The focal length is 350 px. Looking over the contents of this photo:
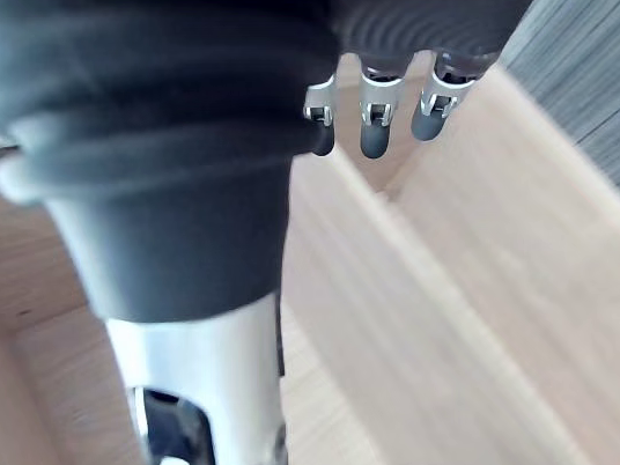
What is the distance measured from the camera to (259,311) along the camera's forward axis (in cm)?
6.7

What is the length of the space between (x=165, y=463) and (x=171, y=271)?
0.125ft

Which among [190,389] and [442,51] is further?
[442,51]

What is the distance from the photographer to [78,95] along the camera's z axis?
48 millimetres

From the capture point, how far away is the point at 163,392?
0.06 meters

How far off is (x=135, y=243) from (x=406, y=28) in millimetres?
74

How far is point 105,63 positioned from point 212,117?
14 millimetres

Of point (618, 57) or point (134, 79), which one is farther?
point (618, 57)

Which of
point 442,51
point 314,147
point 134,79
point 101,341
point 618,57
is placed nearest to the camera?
point 134,79

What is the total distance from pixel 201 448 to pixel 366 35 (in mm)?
91

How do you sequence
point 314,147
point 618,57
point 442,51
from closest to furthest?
point 314,147 → point 442,51 → point 618,57

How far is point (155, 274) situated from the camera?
5.8 centimetres

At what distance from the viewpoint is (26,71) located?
4.5cm

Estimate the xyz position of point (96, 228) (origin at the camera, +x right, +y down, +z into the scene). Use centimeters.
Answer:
(-3.3, -0.1, 5.6)

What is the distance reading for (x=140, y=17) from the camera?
4.4 cm

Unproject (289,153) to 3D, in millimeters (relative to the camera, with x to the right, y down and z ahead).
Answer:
(-4, -15, 64)

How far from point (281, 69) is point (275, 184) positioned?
1.9cm

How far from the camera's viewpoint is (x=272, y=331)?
0.07 m

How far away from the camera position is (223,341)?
0.06 metres

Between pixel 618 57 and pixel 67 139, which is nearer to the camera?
pixel 67 139

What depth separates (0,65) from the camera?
4.5cm

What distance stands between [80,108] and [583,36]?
28.55 inches

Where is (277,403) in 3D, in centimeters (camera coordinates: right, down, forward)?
(-0.7, 3.7, 7.6)
